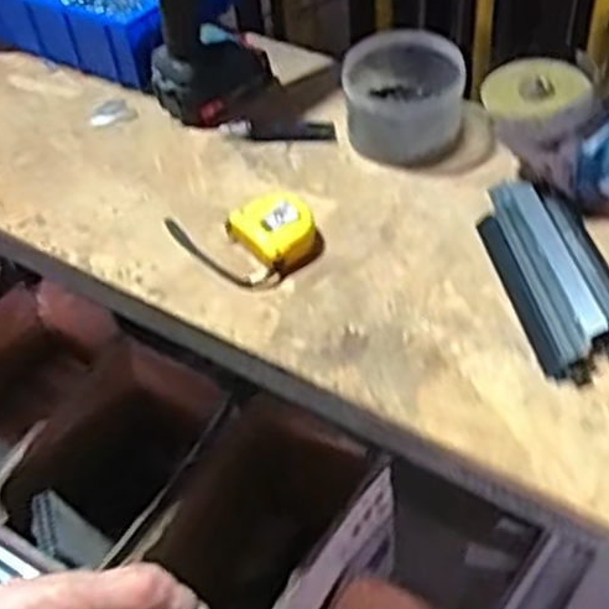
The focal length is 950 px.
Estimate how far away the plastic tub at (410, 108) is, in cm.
90.2
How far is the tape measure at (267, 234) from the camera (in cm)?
83.4
